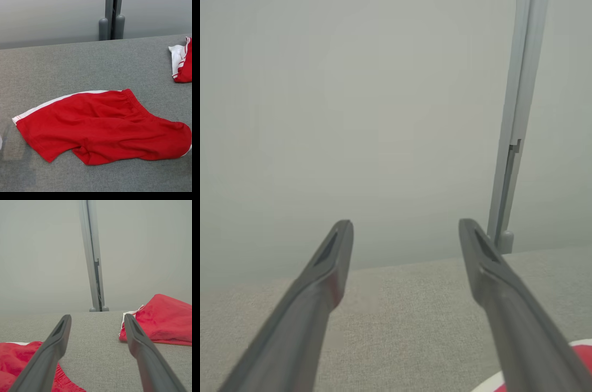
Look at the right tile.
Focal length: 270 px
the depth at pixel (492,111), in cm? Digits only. 60.3
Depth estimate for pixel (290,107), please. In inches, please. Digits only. 20.9
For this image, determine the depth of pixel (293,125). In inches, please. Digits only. 21.5
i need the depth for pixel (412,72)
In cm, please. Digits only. 54.3
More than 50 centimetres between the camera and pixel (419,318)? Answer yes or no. No.
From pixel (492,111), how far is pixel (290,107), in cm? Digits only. 42.9
